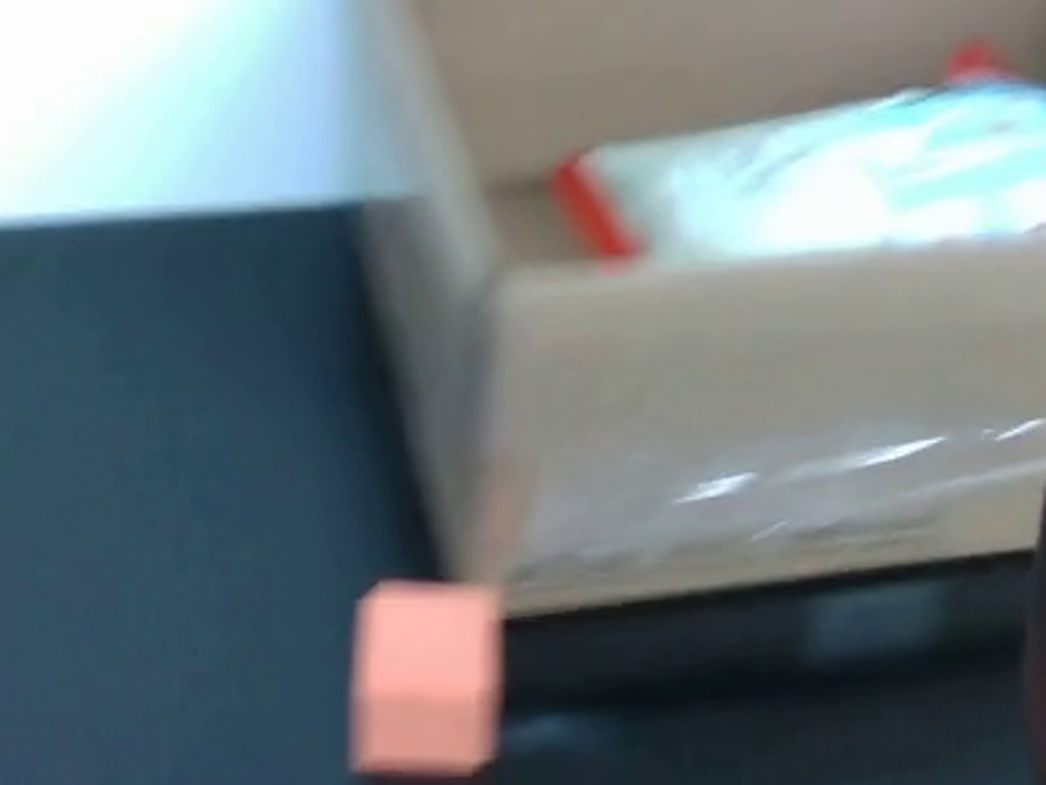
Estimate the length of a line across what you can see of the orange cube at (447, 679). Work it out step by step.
Actual size ≈ 4.2 cm
Endpoints: (353, 675), (502, 682)
Size in pixels = √((502 - 353)² + (682 - 675)²) = 149 px
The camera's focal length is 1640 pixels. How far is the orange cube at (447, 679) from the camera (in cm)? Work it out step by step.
Depth = focal length · actual size / size in pixels = 1640 · 4.2 / 149 = 46.2 cm
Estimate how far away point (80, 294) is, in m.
0.65
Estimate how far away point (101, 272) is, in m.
0.67
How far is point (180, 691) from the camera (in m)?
0.50
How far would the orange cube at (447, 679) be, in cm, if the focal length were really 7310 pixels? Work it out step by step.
Depth = focal length · actual size / size in pixels = 7310 · 4.2 / 149 = 206.1 cm
